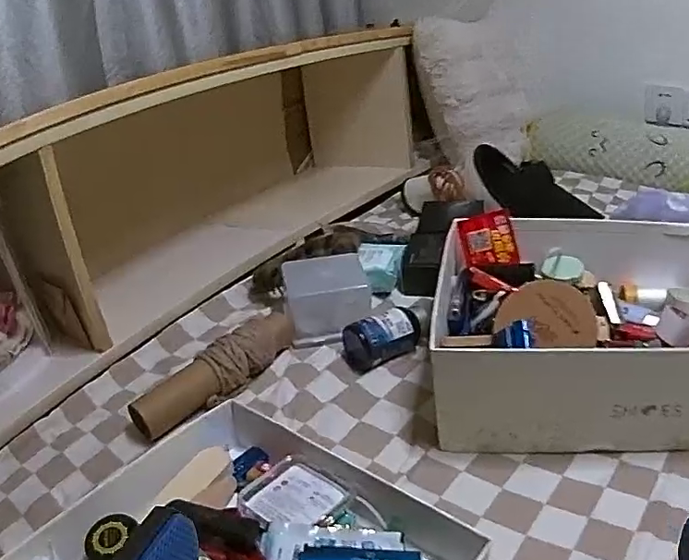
distance from point (x=215, y=333) to point (x=344, y=474) (centimetres): 31.4
point (x=645, y=99)–point (x=123, y=352) distance (centimetres): 110.0
farther from lens, point (x=344, y=474) or point (x=123, y=352): point (x=123, y=352)
point (x=352, y=273) depth beyond point (x=598, y=553) (centimetres): 29.4
